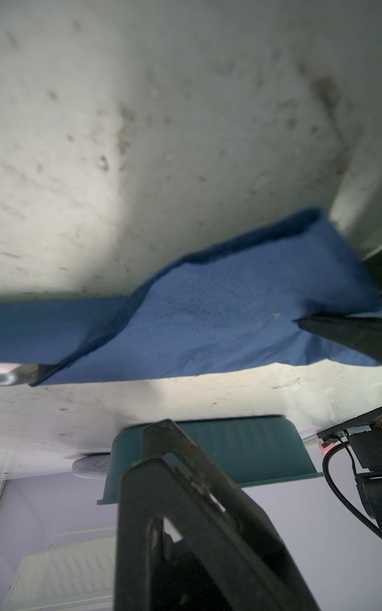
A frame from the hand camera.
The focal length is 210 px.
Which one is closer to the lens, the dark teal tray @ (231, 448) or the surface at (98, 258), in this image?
The surface at (98, 258)
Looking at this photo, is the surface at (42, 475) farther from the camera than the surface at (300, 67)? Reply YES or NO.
YES
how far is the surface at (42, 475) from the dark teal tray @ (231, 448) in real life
62.5 cm
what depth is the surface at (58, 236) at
6.3 cm
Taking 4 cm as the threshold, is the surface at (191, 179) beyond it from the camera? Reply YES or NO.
YES
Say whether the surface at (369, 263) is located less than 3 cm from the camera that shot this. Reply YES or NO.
NO
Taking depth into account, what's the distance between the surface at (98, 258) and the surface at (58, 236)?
1.2 cm
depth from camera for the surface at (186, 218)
6.4 cm
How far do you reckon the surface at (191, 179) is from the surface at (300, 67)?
2.8 cm
